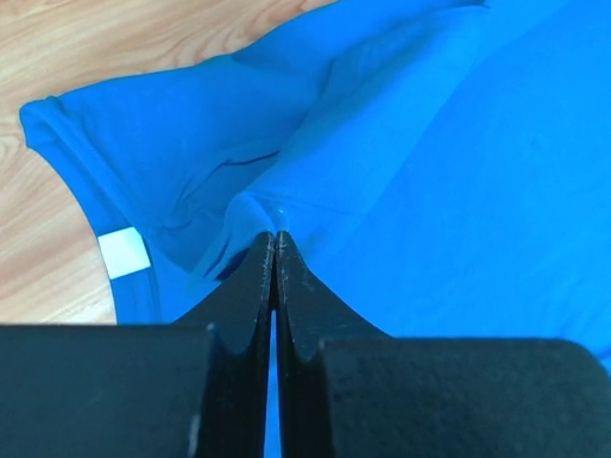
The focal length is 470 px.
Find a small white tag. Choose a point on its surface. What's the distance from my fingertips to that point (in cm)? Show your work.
Where the fingertips would meet: pixel (274, 247), depth ≈ 14.9 cm
Small white tag: pixel (123, 248), depth ≈ 27.3 cm
Forward = object depth − fingertip depth = 27.3 − 14.9 = 12.4 cm
Right of the fingertips ≈ -9.0 cm
Down from the fingertips ≈ 1.8 cm
Total distance = √(forward² + right² + down²) = √(12.4² + (-9.0)² + 1.8²) = 15.4 cm
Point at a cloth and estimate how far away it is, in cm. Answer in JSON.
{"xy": [482, 150], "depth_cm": 30.6}
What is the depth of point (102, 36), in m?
0.283
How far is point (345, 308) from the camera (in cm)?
8.7
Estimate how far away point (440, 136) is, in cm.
30.3
